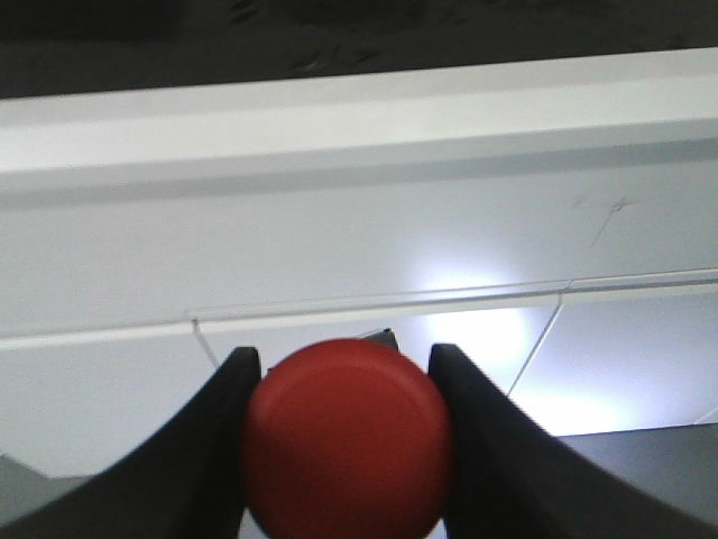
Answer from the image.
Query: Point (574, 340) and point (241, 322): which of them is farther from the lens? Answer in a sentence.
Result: The farther one is point (574, 340).
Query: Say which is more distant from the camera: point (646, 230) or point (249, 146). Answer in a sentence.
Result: Point (646, 230) is the more distant one.
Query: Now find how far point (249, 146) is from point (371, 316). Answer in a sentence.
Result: It comes to 26.1 centimetres.
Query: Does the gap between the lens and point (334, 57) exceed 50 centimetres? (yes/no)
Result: no
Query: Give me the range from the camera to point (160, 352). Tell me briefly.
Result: About 57.0 centimetres from the camera.
